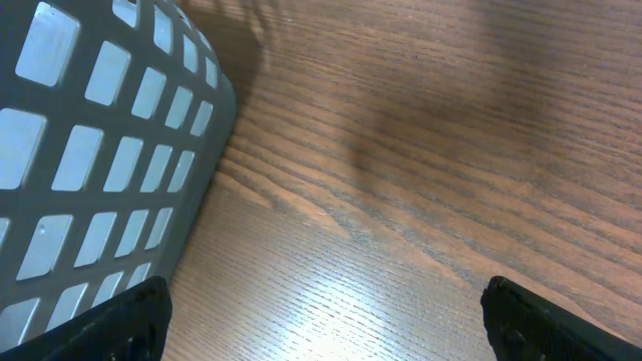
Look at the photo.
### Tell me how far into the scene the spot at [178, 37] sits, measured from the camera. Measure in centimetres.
15.1

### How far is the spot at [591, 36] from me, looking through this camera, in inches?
7.5

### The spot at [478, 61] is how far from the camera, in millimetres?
204

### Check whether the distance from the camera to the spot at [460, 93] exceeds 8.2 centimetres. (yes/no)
Yes.

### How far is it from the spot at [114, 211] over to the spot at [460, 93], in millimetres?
202

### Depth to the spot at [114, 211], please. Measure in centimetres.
14.6

